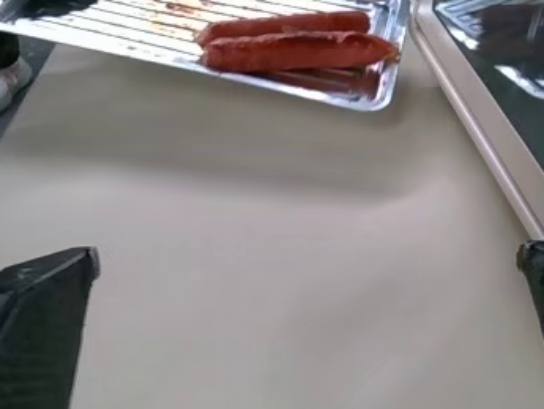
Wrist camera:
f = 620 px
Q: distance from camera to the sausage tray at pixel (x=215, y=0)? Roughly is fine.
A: Looks like 41cm.
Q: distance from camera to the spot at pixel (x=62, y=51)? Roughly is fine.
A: Looks like 41cm.
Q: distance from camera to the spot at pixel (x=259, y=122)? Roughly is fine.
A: Looks like 35cm.
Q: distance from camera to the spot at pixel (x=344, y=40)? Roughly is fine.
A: Looks like 34cm.
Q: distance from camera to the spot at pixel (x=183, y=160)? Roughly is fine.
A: Looks like 32cm.
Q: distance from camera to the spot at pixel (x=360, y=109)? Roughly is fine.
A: Looks like 34cm.
